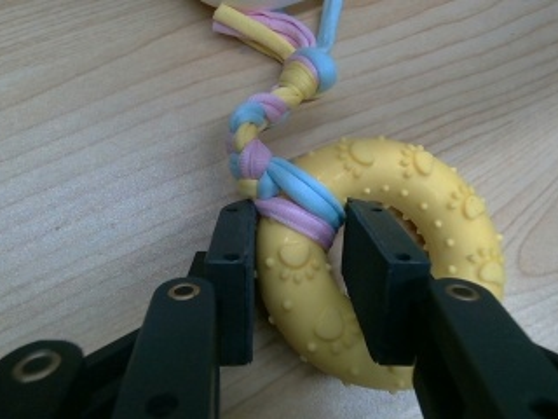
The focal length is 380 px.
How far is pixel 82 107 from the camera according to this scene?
0.117m

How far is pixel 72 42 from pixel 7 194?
55 millimetres

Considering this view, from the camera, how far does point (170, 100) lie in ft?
0.402

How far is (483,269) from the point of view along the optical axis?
90 millimetres

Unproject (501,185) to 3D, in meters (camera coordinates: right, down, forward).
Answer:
(0.077, -0.008, 0.134)

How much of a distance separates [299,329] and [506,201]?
9.3cm

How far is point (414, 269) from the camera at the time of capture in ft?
0.231

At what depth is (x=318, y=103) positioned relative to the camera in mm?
131

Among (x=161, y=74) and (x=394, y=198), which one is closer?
(x=394, y=198)

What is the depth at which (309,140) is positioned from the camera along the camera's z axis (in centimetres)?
12.7

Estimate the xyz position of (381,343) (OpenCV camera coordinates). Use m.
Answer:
(0.020, 0.026, 0.075)

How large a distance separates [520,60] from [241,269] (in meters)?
0.149

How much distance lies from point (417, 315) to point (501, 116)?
4.15 inches

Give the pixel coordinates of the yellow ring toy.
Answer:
(295,276)

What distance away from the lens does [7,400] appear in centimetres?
4.8

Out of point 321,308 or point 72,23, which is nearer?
point 321,308

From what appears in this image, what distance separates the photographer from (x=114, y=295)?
0.336ft

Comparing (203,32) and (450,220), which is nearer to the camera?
(450,220)
